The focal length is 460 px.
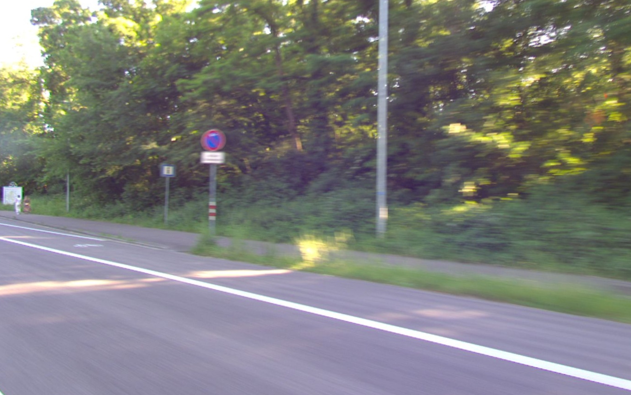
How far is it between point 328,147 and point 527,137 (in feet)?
28.9

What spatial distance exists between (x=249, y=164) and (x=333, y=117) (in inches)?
185

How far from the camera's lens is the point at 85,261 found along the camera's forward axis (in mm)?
11570

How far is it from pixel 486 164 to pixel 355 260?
636 cm

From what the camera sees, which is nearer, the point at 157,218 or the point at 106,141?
the point at 157,218

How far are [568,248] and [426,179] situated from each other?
6.73m

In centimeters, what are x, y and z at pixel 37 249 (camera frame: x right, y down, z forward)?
(-852, 154, 1446)

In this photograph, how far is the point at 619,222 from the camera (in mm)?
10999

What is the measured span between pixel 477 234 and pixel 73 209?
106 feet

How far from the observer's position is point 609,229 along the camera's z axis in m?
10.5

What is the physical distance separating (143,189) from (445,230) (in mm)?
20828

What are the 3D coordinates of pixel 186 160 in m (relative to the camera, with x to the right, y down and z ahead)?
(-5.91, -1.63, 21.29)

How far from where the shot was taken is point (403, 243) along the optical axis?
12784 mm

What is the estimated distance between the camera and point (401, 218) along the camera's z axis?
14.1 m

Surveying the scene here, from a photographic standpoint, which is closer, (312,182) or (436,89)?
(436,89)

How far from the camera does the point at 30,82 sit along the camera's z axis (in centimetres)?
5608

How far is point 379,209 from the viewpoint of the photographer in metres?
15.6

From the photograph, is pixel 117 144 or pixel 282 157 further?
pixel 117 144

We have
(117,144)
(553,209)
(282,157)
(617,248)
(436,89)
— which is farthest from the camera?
(117,144)

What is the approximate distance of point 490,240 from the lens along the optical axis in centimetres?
1140

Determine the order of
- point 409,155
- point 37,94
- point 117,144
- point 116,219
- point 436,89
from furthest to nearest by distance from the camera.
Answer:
point 37,94, point 116,219, point 117,144, point 409,155, point 436,89

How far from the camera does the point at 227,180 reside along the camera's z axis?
22.6 m

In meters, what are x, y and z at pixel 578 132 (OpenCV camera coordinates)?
(9.21, -2.22, 15.76)
